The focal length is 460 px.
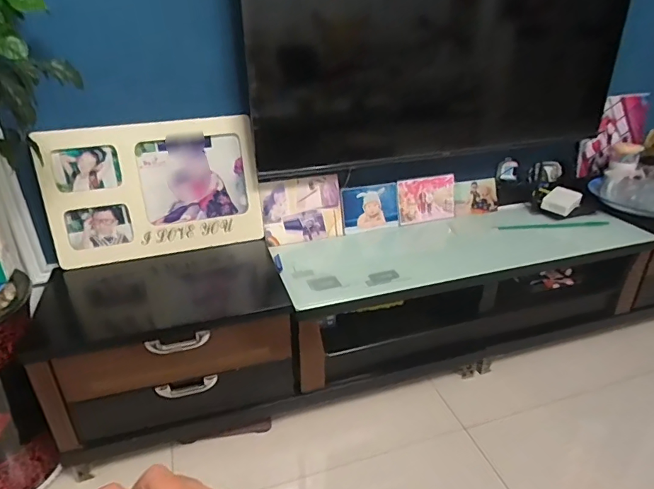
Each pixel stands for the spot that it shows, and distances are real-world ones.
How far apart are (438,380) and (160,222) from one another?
0.880m

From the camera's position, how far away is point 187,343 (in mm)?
1020

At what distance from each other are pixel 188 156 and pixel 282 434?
77.3cm

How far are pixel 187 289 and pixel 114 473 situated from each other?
50.8cm

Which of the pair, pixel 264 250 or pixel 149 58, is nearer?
pixel 149 58

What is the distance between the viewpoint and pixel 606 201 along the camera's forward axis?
1.385 m

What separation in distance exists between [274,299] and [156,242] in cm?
37.5

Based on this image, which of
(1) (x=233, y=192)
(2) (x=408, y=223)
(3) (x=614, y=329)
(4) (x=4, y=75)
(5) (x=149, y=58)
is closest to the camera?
(4) (x=4, y=75)

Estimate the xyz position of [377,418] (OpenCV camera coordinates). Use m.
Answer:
(0.136, 0.468, 1.240)

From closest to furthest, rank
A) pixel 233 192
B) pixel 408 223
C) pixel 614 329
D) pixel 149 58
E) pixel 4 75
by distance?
1. pixel 4 75
2. pixel 149 58
3. pixel 233 192
4. pixel 408 223
5. pixel 614 329

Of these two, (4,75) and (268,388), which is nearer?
(4,75)

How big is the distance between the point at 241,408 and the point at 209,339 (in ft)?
0.820

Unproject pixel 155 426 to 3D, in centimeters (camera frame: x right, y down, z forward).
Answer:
(-41.1, 43.7, 110.8)

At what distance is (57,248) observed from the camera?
3.793 ft

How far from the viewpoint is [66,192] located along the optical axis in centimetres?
113.0

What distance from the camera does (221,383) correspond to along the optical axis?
1.102 meters

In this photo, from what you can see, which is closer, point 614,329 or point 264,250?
point 264,250

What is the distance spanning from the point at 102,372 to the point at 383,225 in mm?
824

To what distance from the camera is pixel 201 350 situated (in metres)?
1.040

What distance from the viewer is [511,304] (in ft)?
4.811

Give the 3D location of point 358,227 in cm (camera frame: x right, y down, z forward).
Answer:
(9.3, -4.9, 136.0)

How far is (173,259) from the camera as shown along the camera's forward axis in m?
1.281

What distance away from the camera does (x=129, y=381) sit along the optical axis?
3.323 feet
